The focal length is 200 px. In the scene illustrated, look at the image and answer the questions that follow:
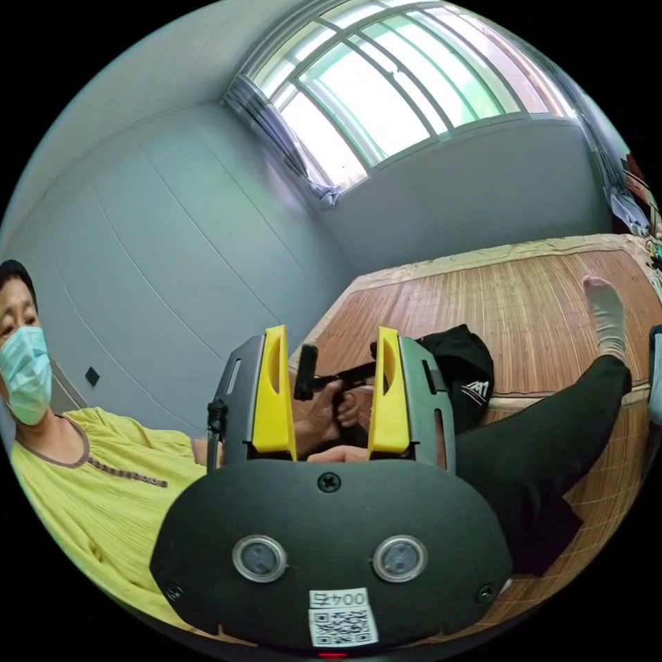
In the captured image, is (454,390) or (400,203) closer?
(454,390)

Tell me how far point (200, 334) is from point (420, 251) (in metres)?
2.204

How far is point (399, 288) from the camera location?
3.736 feet

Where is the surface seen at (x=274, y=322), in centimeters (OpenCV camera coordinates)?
(-51.7, -7.5, 173.5)

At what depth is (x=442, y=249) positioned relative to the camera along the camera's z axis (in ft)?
5.435

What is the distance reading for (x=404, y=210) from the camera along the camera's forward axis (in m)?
1.625

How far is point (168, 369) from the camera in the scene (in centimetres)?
119.0

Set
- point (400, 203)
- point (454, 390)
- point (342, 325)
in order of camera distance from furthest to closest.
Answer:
point (400, 203)
point (342, 325)
point (454, 390)

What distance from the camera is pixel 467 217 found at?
4.260ft

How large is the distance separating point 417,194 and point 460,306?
4.465 feet

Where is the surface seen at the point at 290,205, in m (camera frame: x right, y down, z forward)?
(-0.468, -1.433, 1.953)

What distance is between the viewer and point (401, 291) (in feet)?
3.601

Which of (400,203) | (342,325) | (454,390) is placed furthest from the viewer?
(400,203)

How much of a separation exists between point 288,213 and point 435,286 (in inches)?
70.48

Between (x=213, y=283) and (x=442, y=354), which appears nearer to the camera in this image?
(x=442, y=354)

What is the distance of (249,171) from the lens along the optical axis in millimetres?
1596

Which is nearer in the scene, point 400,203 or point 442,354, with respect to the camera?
point 442,354

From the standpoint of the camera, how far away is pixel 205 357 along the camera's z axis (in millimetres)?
1397

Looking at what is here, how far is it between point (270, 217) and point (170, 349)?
1.571 m

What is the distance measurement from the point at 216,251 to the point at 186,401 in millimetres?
1275

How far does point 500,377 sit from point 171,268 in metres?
2.034

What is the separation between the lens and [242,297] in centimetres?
162.8

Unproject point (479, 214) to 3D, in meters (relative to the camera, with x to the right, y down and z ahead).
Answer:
(1.263, -1.013, 1.215)
